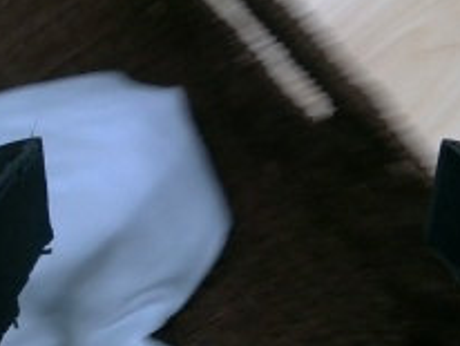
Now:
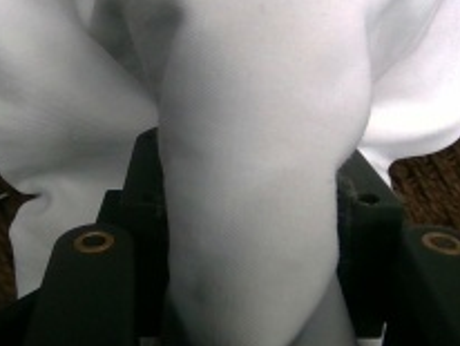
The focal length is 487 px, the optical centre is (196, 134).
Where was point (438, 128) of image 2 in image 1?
[182, 273]
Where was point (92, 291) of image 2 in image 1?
on the gripper
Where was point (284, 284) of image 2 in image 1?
out of view
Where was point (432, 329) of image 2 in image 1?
on the gripper
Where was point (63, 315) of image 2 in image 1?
on the gripper
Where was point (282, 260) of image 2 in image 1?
out of view
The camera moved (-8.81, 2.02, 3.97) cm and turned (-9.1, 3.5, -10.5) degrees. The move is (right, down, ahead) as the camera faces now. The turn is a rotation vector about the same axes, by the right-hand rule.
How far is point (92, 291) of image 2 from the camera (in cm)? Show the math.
Match in image 1: it moves with the camera, so can't triangulate
Estimated depth ≈ 6.0 cm
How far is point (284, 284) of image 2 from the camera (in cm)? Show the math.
Match in image 1: out of view, so can't triangulate
Estimated depth ≈ 6.4 cm
